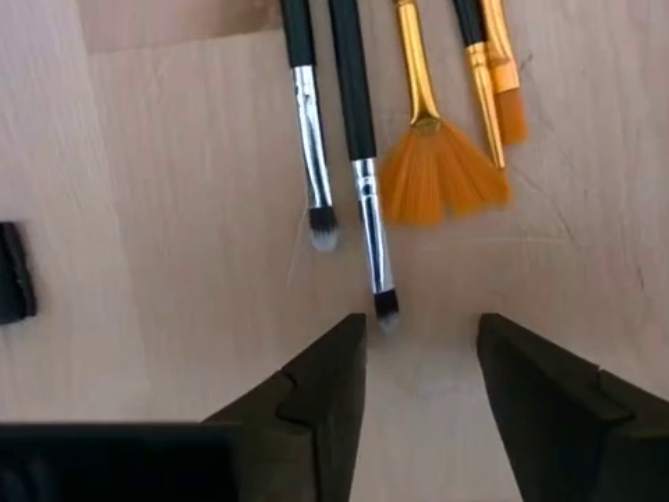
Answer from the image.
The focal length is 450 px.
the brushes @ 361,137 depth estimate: 9.3 centimeters.
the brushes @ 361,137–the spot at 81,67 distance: 6.1 centimeters.
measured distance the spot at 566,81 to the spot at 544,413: 6.4 centimeters.
